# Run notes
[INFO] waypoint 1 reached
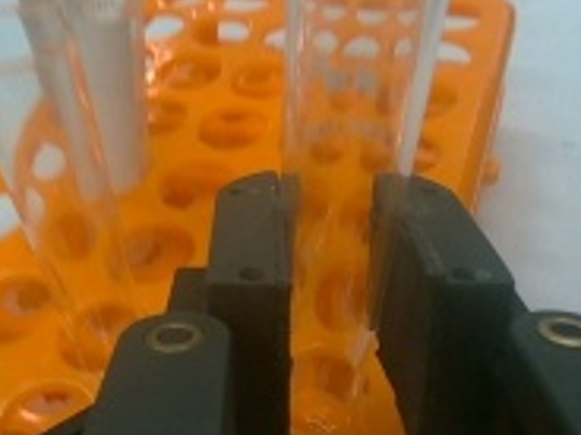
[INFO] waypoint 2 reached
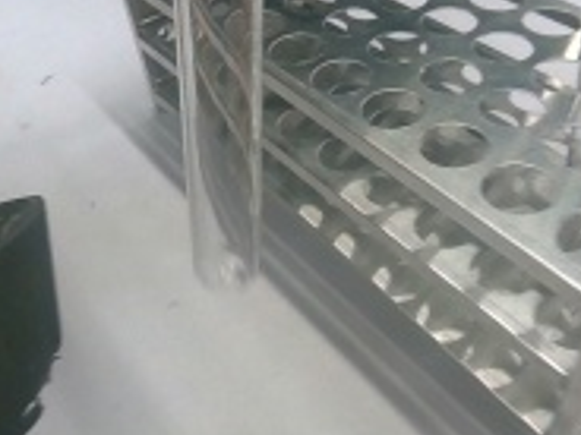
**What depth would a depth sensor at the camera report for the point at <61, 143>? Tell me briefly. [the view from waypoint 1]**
Depth: 0.100 m.

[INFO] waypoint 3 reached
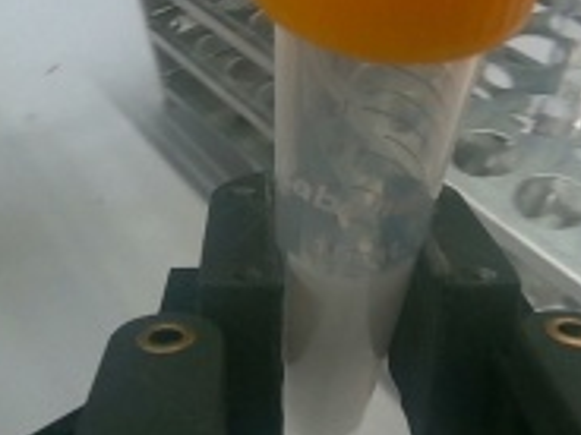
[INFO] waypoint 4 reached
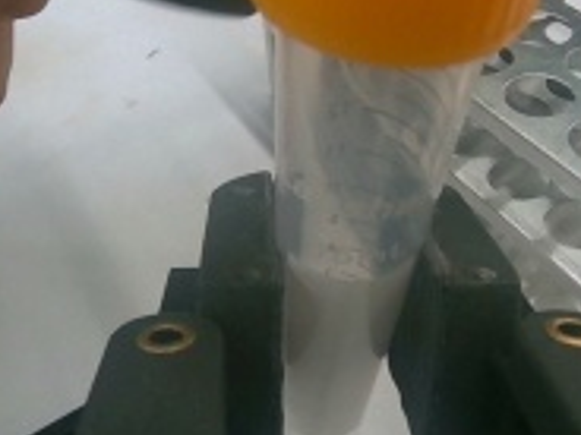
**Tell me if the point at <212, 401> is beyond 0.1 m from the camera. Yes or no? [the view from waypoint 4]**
no

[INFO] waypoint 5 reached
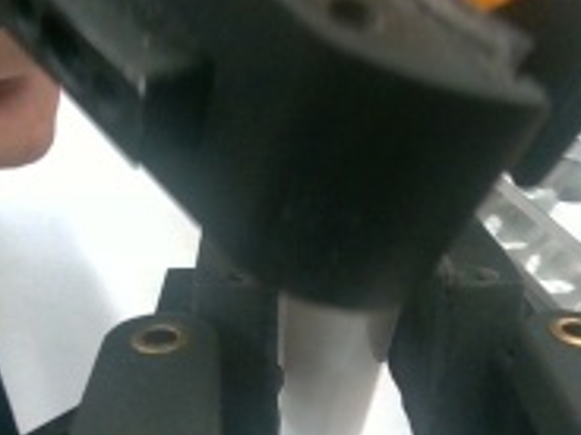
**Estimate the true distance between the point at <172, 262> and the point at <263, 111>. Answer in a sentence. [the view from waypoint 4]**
My estimate is 0.090 m.

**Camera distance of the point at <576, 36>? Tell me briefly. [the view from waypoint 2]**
Looks like 0.219 m.

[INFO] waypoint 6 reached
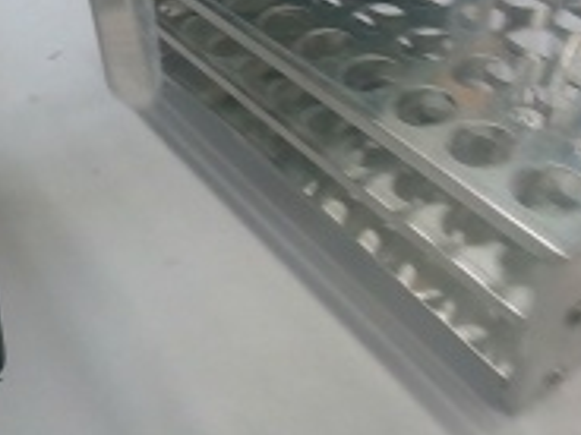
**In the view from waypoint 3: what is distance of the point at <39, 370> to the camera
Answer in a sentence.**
I'd estimate 0.230 m.

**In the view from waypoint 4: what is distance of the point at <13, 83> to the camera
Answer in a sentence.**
The depth is 0.334 m.

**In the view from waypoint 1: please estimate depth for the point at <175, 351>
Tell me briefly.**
0.070 m or so.

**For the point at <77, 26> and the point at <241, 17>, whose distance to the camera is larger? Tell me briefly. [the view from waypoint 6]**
the point at <77, 26>

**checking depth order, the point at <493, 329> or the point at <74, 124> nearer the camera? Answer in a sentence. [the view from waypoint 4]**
I'd say the point at <493, 329>.

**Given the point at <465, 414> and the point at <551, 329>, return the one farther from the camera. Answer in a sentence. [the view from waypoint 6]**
The point at <465, 414> is farther.

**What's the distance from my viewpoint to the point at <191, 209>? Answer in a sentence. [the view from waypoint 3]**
I'd say 0.279 m.

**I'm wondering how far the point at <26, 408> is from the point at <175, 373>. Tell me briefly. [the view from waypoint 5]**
Looks like 0.161 m.

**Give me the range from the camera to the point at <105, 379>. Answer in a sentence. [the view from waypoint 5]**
The point at <105, 379> sits about 0.077 m away.

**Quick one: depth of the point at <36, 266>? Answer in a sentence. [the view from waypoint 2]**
It's roughly 0.092 m from the lens.

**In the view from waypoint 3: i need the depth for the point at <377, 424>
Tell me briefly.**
Looks like 0.208 m.

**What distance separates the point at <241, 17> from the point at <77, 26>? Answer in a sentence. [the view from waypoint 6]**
It comes to 0.189 m.

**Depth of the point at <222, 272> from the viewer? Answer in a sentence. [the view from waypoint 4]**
The point at <222, 272> sits about 0.081 m away.

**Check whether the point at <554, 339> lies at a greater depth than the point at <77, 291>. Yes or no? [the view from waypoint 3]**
no

